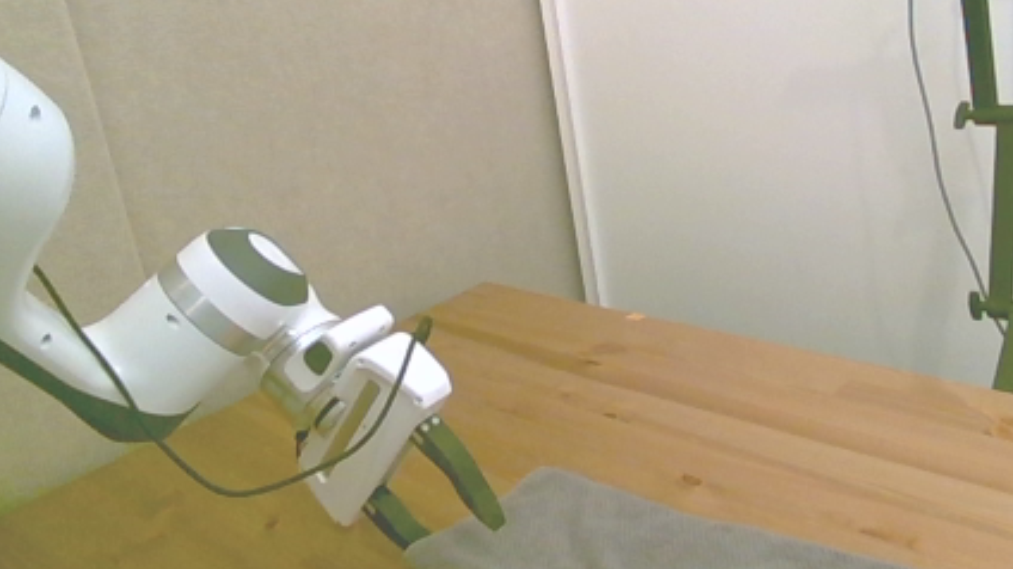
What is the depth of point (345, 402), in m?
0.778
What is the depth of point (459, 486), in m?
0.741
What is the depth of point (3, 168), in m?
0.522
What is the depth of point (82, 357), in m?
0.662
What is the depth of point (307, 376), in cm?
76.4
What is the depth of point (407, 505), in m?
0.811
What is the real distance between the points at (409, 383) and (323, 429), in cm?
11.7
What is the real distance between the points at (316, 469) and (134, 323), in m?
0.215
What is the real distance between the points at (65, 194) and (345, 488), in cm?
36.4
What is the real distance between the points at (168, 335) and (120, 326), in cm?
3.9
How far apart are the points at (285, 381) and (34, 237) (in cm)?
25.8
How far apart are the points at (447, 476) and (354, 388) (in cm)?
10.4
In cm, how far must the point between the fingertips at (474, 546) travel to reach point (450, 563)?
4.1
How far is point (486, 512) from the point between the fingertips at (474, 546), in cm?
4.9
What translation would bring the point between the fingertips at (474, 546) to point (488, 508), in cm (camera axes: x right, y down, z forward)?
1.5, -4.0, -2.5
